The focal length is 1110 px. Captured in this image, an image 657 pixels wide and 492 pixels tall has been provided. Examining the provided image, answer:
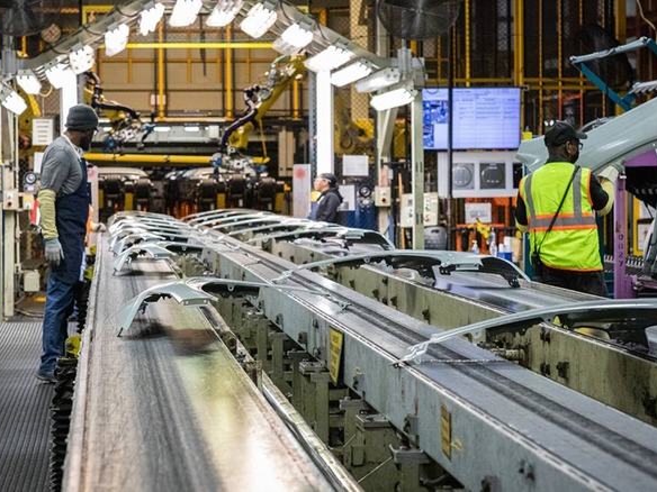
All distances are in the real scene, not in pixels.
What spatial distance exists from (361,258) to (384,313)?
72.1 inches

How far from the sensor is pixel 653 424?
3.01 metres

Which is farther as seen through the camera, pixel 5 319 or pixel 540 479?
pixel 5 319

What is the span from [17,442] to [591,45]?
12288mm

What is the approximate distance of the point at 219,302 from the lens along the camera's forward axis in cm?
665

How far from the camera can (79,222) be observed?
22.0ft

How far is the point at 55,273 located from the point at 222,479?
16.5 feet

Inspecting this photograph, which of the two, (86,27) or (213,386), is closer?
(213,386)

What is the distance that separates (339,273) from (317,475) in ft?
14.8

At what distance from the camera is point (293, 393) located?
4.53 m

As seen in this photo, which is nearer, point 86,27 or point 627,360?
point 627,360

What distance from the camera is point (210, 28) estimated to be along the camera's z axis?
2382cm

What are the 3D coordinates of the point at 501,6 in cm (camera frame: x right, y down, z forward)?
(278, -387, 1792)

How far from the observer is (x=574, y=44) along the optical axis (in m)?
16.8

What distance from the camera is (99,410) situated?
237cm

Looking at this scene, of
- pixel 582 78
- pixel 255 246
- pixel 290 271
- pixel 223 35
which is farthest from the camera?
pixel 223 35

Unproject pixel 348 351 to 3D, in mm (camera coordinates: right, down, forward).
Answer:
(60, 320, 3376)

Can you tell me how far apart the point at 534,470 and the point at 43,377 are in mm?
5363

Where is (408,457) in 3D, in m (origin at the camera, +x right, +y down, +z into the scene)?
(0.18, 0.49, 2.55)

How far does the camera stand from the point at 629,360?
10.1 ft

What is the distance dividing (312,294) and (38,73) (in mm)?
6703

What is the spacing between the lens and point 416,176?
10.4 m

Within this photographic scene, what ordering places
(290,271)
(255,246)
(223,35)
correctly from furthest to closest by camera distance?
(223,35) → (255,246) → (290,271)
